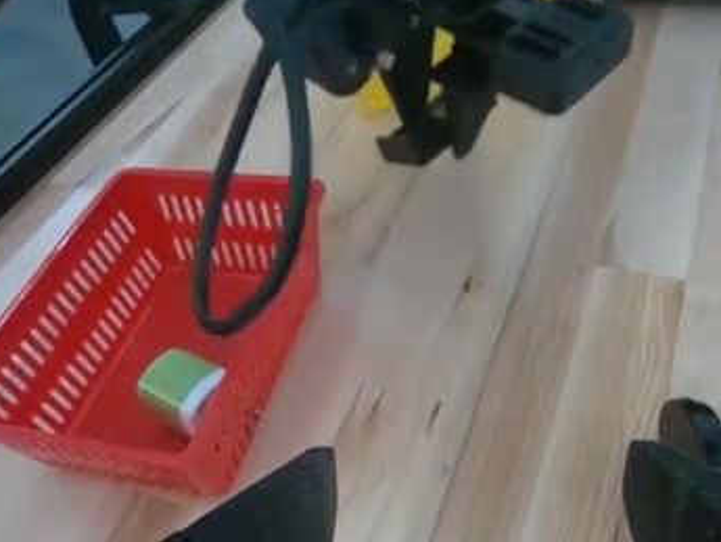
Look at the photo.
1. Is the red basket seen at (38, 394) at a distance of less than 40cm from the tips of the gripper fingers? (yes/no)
yes
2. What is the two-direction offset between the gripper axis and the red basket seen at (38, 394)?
left: 18.0cm / down: 6.0cm
